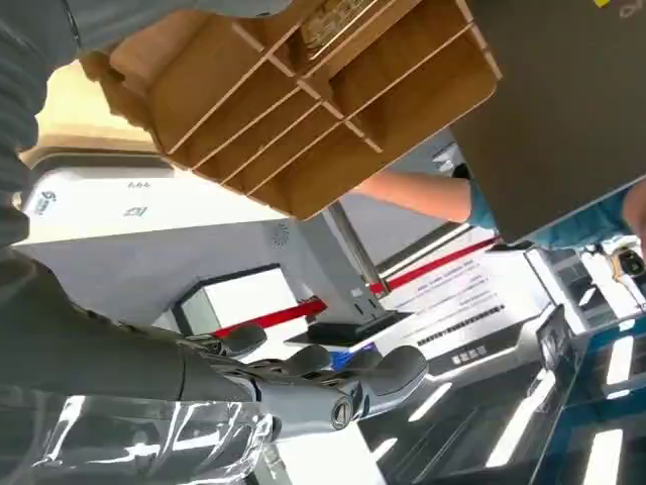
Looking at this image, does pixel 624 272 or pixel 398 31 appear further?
pixel 624 272

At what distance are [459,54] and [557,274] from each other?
6.32 metres

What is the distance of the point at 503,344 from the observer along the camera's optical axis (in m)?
6.39

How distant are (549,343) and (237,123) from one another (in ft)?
16.85

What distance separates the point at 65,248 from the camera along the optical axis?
2.11m

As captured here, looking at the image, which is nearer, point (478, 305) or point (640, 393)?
point (640, 393)

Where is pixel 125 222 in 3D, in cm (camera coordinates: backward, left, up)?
(-52.9, 24.0, 2.4)

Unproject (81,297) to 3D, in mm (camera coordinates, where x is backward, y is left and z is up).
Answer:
(-2732, 1527, -348)

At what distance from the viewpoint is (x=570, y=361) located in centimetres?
471.1

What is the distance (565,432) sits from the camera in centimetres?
358.3

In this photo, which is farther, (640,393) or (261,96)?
(640,393)

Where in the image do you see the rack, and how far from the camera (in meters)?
(287, 123), 0.305 meters

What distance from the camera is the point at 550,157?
340 mm

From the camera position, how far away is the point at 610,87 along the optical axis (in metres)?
0.32

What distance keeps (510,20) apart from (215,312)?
11.250 ft

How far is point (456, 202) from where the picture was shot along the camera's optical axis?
2.606 ft

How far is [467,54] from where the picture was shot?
1.044 feet

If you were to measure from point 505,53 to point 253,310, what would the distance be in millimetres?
3533
